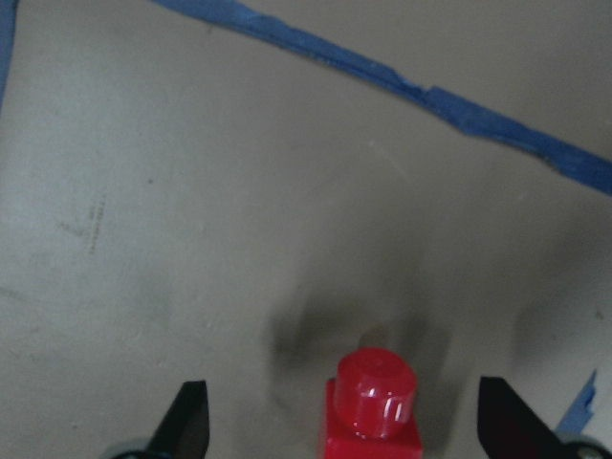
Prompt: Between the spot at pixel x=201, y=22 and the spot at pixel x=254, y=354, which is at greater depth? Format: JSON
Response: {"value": "spot at pixel x=254, y=354"}

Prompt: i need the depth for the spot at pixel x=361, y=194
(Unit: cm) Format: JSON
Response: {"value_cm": 14.7}

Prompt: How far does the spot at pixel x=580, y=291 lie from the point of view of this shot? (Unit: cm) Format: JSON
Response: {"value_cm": 15.4}

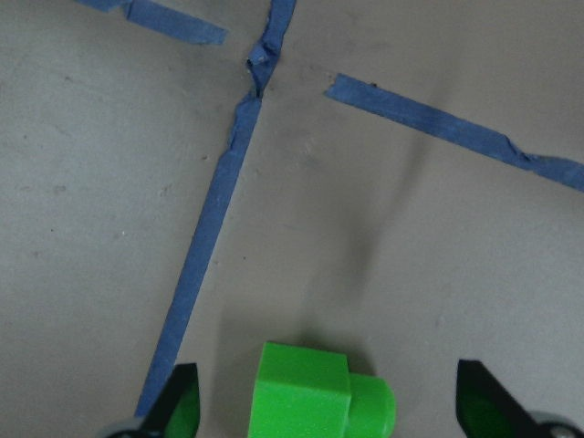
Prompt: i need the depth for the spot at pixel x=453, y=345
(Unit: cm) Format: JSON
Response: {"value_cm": 18.7}

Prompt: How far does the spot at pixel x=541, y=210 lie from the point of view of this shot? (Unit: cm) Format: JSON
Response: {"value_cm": 17.3}

